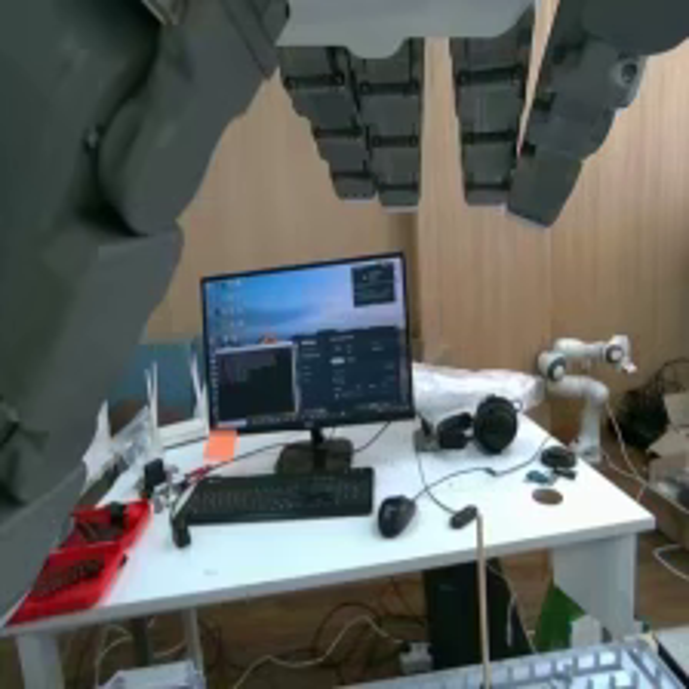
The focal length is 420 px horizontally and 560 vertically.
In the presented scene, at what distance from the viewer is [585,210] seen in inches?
105.18

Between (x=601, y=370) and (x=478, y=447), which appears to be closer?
(x=478, y=447)

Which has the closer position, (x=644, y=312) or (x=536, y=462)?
(x=536, y=462)

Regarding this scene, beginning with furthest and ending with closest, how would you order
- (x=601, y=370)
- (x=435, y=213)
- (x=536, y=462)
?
(x=601, y=370)
(x=435, y=213)
(x=536, y=462)

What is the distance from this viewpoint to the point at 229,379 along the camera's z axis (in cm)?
112.2

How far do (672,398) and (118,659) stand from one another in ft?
9.424

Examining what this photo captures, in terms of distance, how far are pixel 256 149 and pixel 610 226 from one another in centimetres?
230.0

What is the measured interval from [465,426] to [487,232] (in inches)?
66.11

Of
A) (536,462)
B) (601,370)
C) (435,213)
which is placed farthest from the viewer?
(601,370)

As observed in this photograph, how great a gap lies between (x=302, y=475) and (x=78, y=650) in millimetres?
1357

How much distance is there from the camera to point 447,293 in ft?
8.510

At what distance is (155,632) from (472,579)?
4.637 ft

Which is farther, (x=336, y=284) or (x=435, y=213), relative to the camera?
(x=435, y=213)

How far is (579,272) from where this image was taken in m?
2.705

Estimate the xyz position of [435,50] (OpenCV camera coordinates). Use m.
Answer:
(0.509, -1.300, 2.471)

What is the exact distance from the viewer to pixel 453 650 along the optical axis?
1.025 meters

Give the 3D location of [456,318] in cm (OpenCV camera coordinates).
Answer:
(66.8, -11.5, 261.4)

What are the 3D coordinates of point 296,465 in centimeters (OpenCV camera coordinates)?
(-13.6, 24.1, 109.8)

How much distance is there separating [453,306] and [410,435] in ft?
4.905

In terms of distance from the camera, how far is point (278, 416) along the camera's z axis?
1111mm

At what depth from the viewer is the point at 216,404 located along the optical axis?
1.123 m

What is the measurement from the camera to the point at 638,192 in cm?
270.5

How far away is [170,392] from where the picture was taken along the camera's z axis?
8.484 feet
